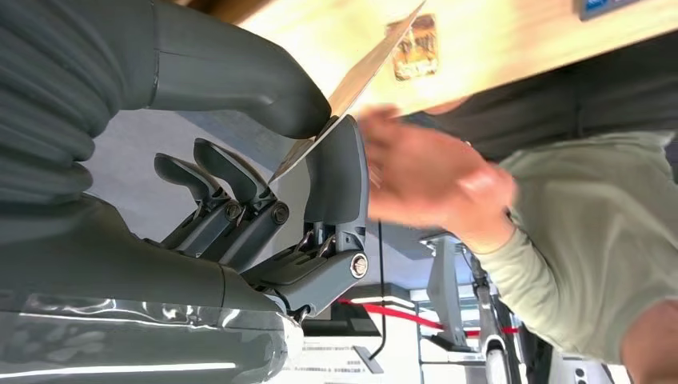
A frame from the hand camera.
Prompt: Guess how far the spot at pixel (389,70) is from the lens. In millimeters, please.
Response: around 389 mm

